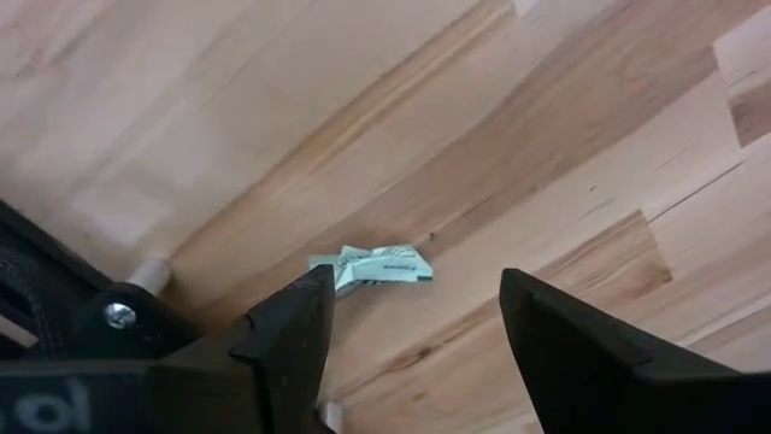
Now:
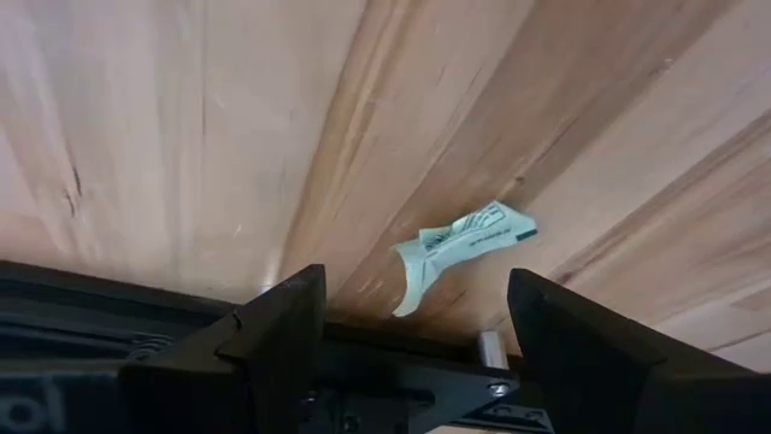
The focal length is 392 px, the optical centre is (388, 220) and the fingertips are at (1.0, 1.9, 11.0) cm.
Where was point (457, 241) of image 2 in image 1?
[376, 259]
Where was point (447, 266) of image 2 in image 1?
[361, 278]
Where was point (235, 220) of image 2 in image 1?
[187, 168]
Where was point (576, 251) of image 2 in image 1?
[443, 323]
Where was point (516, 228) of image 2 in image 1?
[419, 269]
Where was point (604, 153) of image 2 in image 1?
[490, 238]
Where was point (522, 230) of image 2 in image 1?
[422, 273]
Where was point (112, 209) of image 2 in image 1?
[67, 97]
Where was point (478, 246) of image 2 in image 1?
[389, 272]
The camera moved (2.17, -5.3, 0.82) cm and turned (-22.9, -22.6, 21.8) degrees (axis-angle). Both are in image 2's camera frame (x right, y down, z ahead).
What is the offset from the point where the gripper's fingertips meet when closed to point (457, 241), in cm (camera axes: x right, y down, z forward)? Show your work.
Match in image 1: (376, 259)
Lens distortion: small
With the camera's turn undone = (376, 259) rotated by (22.9, 22.6, -21.8) degrees = (524, 67)
Disparity in y = 67 − 241 = -174 px
Pixels from centre = 67 − 220 = -153 px
Depth = (focal length × move down − pixels from centre × move ahead) / disparity = (392 × (-5.3) − (-153) × 0.82) / (-174) = (-2077.6 − (-125.46)) / (-174) = -1952.14 / (-174) = 11.2 cm
Right of the camera = (x − centre x) × depth / focal length = (457 − 388) × 11.2 / 392 = 2.0 cm
Down from the camera = (y − centre y) × depth / focal length = (241 − 220) × 11.2 / 392 = 0.6 cm
Offset = (right, down, depth) − fingertips = (2.0, 0.6, 11.2) − (1.0, 1.9, 11.0) = (1.0, -1.3, 0.2) cm
If I closed now, would that point be between the fingertips? maybe
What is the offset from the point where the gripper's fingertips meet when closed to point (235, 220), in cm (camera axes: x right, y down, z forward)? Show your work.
Match in image 1: (187, 168)
Lens distortion: small
With the camera's turn undone = (187, 168) rotated by (22.9, 22.6, -21.8) degrees = (311, 63)
Disparity in y = 63 − 220 = -157 px
Pixels from centre = 63 − 220 = -157 px
Depth = (focal length × move down − pixels from centre × move ahead) / disparity = (392 × (-5.3) − (-157) × 0.82) / (-157) = (-2077.6 − (-128.74)) / (-157) = -1948.86 / (-157) = 12.4 cm
Right of the camera = (x − centre x) × depth / focal length = (235 − 388) × 12.4 / 392 = -4.8 cm
Down from the camera = (y − centre y) × depth / focal length = (220 − 220) × 12.4 / 392 = 0.0 cm
Offset = (right, down, depth) − fingertips = (-4.8, 0.0, 12.4) − (1.0, 1.9, 11.0) = (-5.8, -1.9, 1.4) cm
If I closed now, would that point be between the fingertips? no
